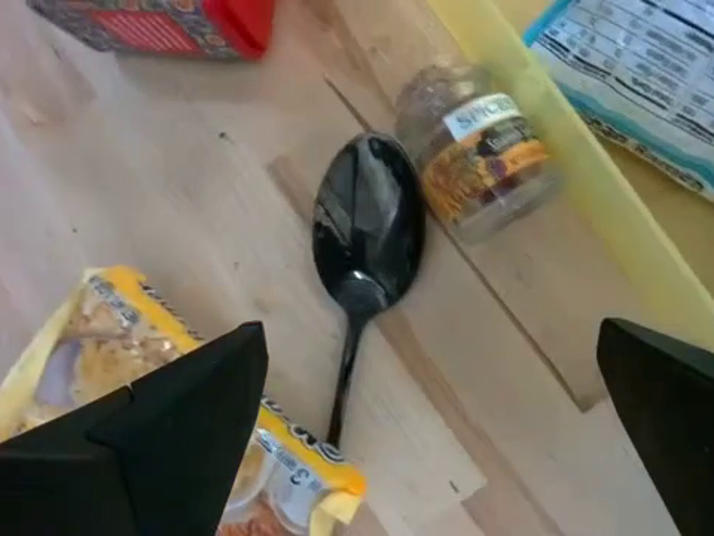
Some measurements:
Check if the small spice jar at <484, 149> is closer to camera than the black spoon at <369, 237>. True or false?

true

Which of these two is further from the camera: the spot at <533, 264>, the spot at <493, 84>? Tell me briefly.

I think the spot at <533, 264>.

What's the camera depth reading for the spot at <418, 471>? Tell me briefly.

The camera is 7.3 in from the spot at <418, 471>.

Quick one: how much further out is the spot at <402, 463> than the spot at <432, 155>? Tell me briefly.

Around 1.2 in, I think.

